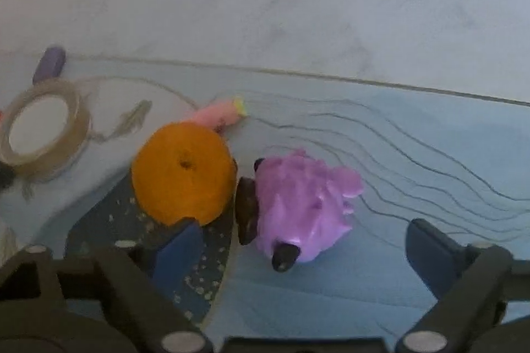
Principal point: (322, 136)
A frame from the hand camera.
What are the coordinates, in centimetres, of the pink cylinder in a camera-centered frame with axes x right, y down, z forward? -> -5.3, -1.0, 24.7
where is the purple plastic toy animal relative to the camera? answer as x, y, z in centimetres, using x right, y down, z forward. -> 0.1, 3.1, 17.2
